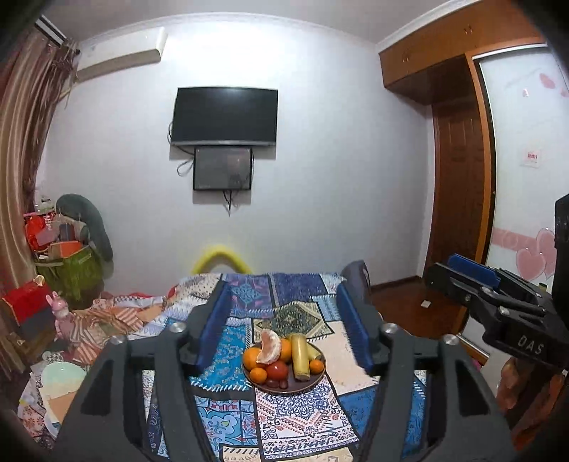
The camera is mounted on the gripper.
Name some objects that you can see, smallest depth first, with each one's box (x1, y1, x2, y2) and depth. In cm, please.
orange fruit: [249, 367, 267, 385]; 37.3 cm
brown round plate: [241, 342, 326, 396]; 37.3 cm
red apple: [266, 360, 288, 381]; 39.0 cm
yellow cylindrical object: [291, 334, 310, 381]; 39.1 cm
orange fruit: [309, 359, 324, 375]; 40.6 cm
peeled pomelo segment: [257, 329, 281, 364]; 41.3 cm
orange fruit: [243, 347, 265, 371]; 42.1 cm
orange fruit: [279, 338, 292, 363]; 43.8 cm
yellow cylindrical object: [307, 343, 322, 361]; 44.3 cm
black wall-mounted television: [171, 87, 278, 146]; 125.3 cm
small black monitor: [193, 146, 252, 191]; 134.9 cm
yellow cylindrical object: [191, 245, 253, 274]; 150.4 cm

